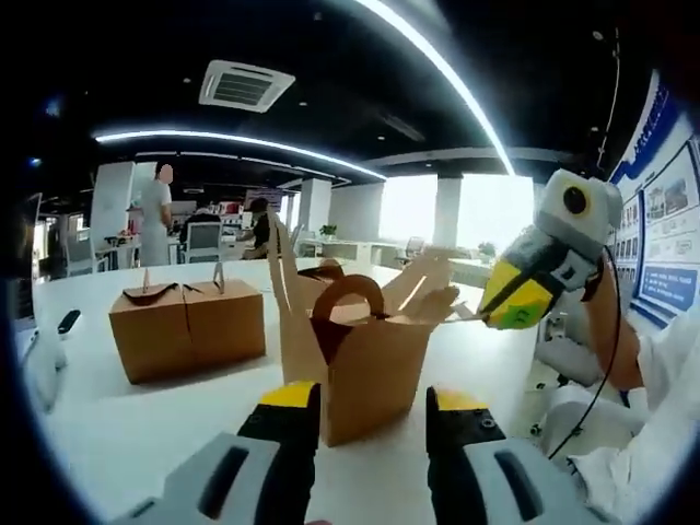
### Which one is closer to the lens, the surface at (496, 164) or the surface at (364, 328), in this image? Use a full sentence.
Comparing the surface at (496, 164) with the surface at (364, 328), the nearer to the camera is the surface at (364, 328).

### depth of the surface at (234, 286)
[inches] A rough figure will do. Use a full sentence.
Relative to the camera, the surface at (234, 286) sits at a depth of 10in.

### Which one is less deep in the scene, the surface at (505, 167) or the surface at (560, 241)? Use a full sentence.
In the depth comparison of the surface at (505, 167) and the surface at (560, 241), the closer one is the surface at (560, 241).

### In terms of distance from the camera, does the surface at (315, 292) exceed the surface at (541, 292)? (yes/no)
yes

